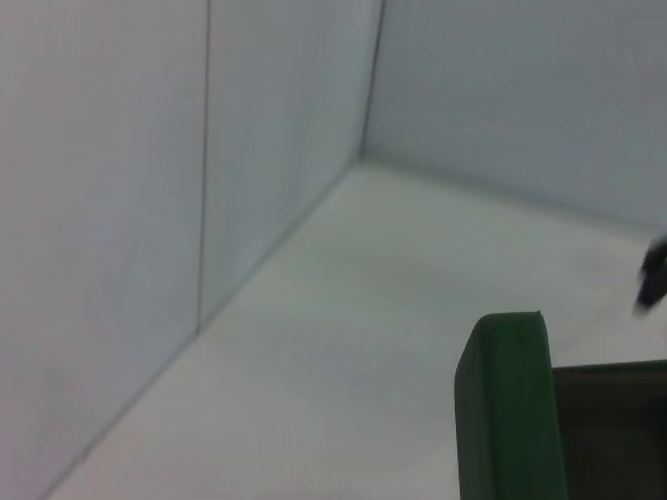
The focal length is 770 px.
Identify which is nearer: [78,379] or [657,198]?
[78,379]

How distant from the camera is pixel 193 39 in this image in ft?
1.505

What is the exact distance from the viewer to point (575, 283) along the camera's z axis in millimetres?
794

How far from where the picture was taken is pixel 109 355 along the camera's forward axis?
476 millimetres

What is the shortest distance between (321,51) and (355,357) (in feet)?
0.888

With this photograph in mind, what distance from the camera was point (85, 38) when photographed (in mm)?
361

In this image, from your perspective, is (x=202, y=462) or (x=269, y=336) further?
(x=269, y=336)

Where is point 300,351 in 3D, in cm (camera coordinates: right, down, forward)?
(-2.8, 8.4, 63.2)

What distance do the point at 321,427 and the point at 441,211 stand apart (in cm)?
40.6

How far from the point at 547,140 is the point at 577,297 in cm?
17.4

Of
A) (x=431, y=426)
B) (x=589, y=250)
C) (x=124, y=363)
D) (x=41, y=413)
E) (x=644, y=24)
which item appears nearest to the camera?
(x=41, y=413)

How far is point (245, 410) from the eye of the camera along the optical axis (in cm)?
56.3

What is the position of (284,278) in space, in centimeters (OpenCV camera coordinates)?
(-4.6, 2.7, 72.7)

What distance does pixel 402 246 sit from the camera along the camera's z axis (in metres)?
0.811

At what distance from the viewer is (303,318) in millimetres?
673

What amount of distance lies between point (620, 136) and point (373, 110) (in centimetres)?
26.6

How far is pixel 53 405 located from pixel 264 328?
24.2cm

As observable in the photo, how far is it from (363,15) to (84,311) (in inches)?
18.07

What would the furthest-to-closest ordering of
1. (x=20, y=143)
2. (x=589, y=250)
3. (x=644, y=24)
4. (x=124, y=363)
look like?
1. (x=589, y=250)
2. (x=644, y=24)
3. (x=124, y=363)
4. (x=20, y=143)

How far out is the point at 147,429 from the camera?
20.96 inches

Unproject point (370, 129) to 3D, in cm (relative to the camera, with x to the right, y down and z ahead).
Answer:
(4.3, -13.9, 88.6)

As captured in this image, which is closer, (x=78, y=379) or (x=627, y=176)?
(x=78, y=379)

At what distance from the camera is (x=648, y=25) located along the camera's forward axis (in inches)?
29.25
